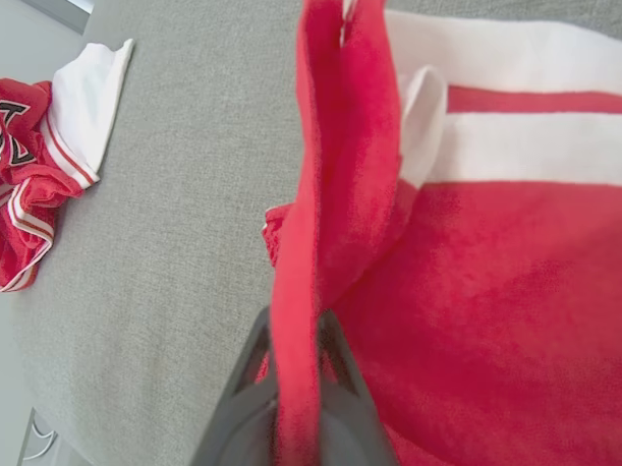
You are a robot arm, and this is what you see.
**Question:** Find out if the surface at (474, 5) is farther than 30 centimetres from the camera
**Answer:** nope

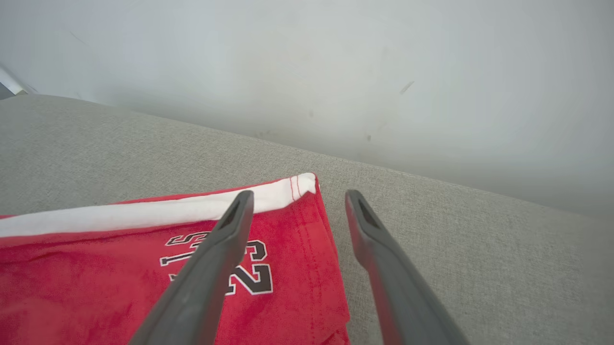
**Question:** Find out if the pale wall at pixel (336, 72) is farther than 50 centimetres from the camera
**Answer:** nope

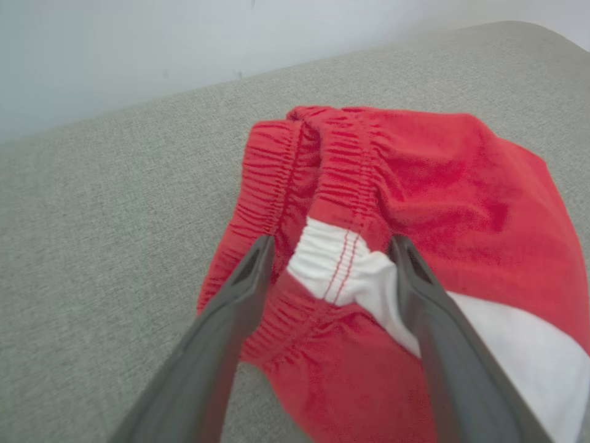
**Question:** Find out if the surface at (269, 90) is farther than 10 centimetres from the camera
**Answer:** yep

